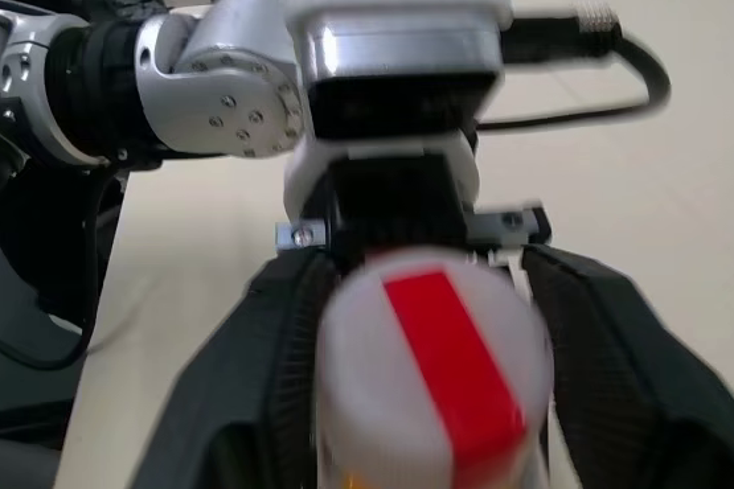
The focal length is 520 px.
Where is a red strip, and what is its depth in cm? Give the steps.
Pixel: (482, 416)
Edges: (427, 272), (495, 476)
Apparent size = sqrt((495 - 427)^2 + (476 - 272)^2) = 215 px
Real size: about 3.2 cm
Depth = focal length * real size / apparent size = 520 * 3.2 / 215 = 7.7 cm
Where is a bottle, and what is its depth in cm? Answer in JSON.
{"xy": [435, 373], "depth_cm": 7.6}
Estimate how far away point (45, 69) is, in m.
0.217
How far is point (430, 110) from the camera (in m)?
0.117
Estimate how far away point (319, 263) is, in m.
0.089
